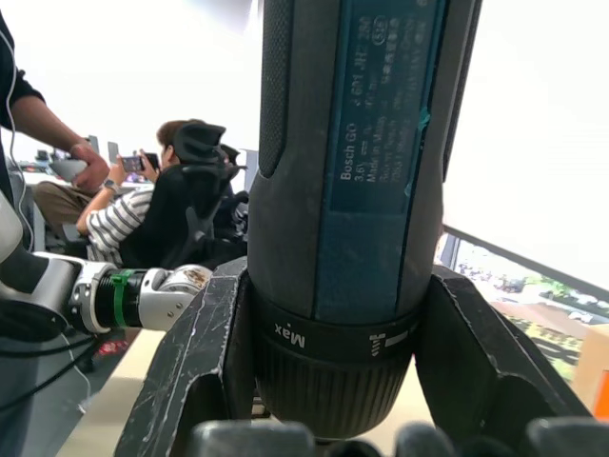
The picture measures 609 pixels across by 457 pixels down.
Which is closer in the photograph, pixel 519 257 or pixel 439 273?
pixel 439 273

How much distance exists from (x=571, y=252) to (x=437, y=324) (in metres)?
1.033

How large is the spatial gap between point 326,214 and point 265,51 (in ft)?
0.096

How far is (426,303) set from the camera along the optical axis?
0.080 m

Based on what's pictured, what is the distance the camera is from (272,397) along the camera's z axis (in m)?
0.087

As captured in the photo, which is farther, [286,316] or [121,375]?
[121,375]

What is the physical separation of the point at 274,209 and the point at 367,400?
47mm

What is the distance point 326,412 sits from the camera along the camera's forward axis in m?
0.081

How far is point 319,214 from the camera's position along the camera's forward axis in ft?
0.208

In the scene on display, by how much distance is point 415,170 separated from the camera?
2.47 inches

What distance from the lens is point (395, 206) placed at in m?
0.064

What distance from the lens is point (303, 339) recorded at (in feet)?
0.236

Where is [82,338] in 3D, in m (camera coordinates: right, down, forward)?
(-0.235, 0.118, 0.389)

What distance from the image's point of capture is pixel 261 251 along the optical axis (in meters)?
0.072

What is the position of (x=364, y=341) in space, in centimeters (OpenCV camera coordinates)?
(1.1, 2.2, 7.2)

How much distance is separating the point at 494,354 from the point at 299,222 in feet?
0.126

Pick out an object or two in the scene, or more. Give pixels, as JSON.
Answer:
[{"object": "table", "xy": [114, 402]}]

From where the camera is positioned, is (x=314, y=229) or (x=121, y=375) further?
(x=121, y=375)
